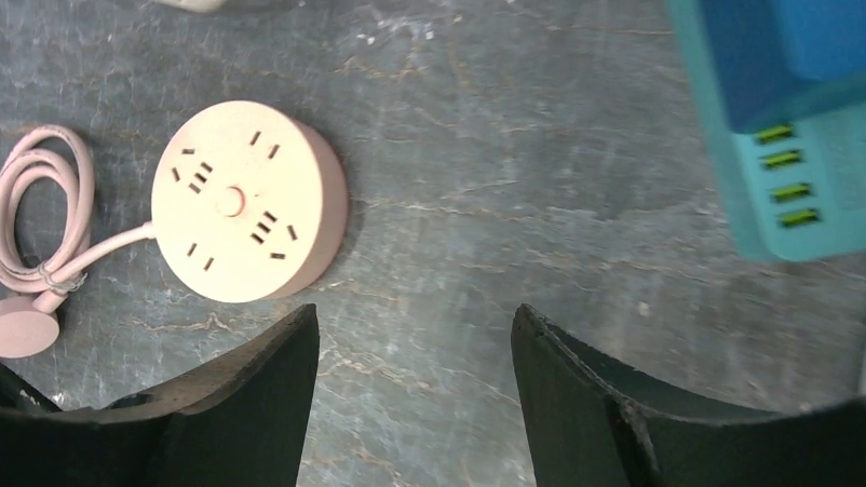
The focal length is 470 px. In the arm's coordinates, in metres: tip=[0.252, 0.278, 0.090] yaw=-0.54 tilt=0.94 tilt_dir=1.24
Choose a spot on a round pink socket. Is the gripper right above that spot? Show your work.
Round pink socket: at (247, 200)
Spot straight below the gripper: (461, 298)
Error right in the image: about -0.100 m
Error up in the image: about 0.048 m
Image right, in the arm's axes = (cos(yaw), sin(yaw)) = (cos(-0.54), sin(-0.54)) = (0.858, -0.514)
Image up, in the arm's axes = (-sin(yaw), cos(yaw)) = (0.514, 0.858)
Move = error right * image right + error up * image up = -0.100 * (0.858, -0.514) + 0.048 * (0.514, 0.858) = (-0.061, 0.093) m
Goal = tip + move = (0.252, 0.278) + (-0.061, 0.093) = (0.191, 0.371) m
Distance to move = sqrt((-0.061)^2 + 0.093^2) = 0.111 m
Lined up (within 0.02 m)? 0.111 >= 0.02, so no
